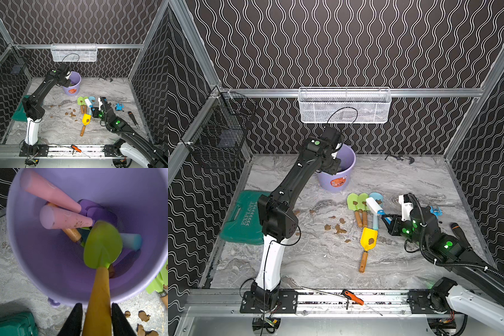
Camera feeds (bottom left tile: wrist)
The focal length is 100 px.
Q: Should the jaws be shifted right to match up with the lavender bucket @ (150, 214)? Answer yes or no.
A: Yes.
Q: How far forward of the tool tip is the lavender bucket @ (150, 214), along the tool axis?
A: The forward distance from the fingertips along the tool axis to the lavender bucket @ (150, 214) is 8.9 centimetres.
